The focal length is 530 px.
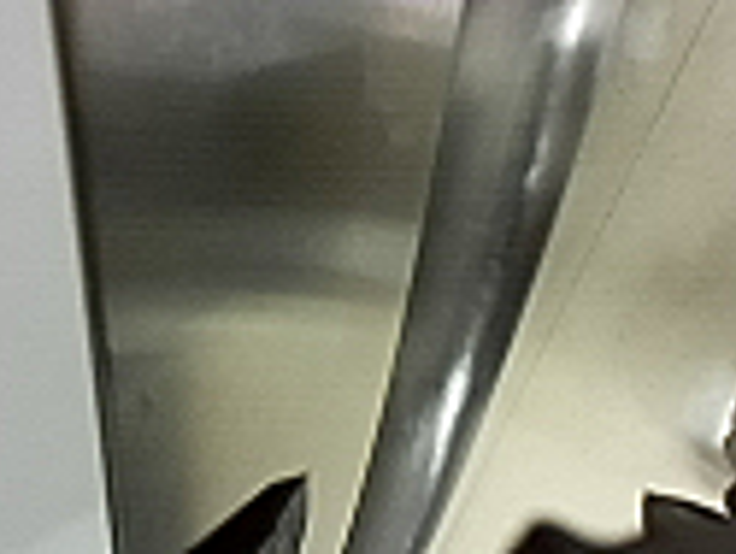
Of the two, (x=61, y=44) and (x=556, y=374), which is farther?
(x=556, y=374)

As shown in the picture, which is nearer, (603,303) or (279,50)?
(279,50)

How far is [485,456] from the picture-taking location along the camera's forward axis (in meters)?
1.047

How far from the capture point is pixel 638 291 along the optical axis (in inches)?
32.14

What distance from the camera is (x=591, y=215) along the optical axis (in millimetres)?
788

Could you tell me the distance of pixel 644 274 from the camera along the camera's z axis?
0.802 m

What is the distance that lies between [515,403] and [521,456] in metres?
0.127

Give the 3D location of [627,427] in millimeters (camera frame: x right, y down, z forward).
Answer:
(457, 266, 917)

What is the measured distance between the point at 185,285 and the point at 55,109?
0.057m

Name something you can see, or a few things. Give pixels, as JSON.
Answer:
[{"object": "handle", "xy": [485, 268]}]

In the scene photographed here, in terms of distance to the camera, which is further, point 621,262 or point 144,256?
point 621,262

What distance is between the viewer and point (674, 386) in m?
0.855

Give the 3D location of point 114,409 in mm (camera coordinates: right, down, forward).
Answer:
(-73, 39, 158)

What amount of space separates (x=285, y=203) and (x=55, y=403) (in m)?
0.081

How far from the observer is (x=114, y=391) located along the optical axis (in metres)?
0.154

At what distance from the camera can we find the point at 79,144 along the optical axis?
0.113m

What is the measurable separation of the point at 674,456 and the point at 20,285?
1.031m

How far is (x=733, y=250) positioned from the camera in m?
0.741
